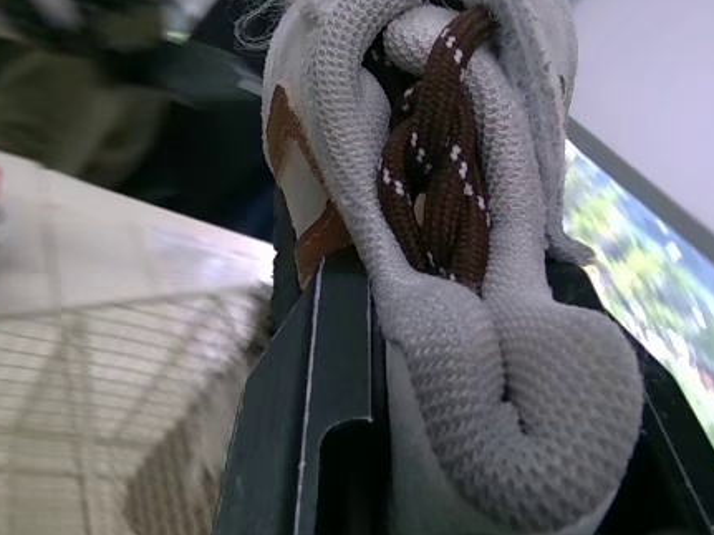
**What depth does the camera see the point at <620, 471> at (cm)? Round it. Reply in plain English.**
Approximately 6 centimeters.

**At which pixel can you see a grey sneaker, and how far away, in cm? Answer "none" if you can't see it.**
<448, 179>, 7 centimeters

